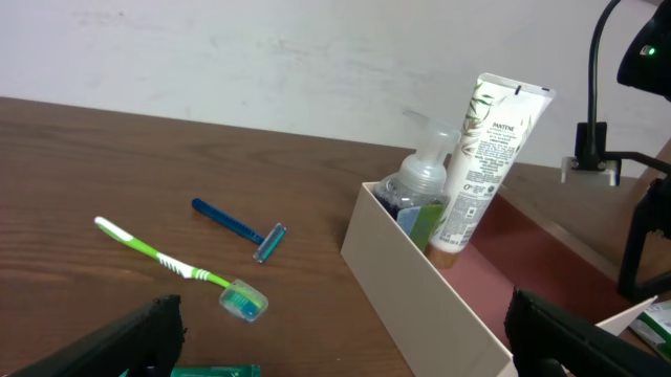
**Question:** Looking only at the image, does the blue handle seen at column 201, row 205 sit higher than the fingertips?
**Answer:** Yes

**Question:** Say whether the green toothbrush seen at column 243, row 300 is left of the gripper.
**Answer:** Yes

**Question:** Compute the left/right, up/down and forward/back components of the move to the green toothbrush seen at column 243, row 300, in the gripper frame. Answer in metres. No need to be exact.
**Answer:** Left: 0.08 metres, down: 0.14 metres and forward: 0.15 metres

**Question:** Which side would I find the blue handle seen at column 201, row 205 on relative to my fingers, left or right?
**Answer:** Left

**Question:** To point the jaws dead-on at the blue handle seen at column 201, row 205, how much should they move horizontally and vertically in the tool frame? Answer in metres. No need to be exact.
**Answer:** Left: 0.15 metres and down: 0.11 metres

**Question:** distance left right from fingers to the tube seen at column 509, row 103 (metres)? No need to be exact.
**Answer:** Right: 0.15 metres

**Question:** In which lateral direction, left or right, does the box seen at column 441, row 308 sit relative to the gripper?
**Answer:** Right

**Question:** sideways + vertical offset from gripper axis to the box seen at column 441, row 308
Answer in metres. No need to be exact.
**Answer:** Right: 0.07 metres and down: 0.11 metres

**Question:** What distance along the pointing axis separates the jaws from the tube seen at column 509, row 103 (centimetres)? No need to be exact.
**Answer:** 23 centimetres

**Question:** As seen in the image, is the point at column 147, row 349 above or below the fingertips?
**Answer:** Below

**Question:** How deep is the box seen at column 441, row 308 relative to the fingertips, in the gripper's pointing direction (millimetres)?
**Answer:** 108 millimetres

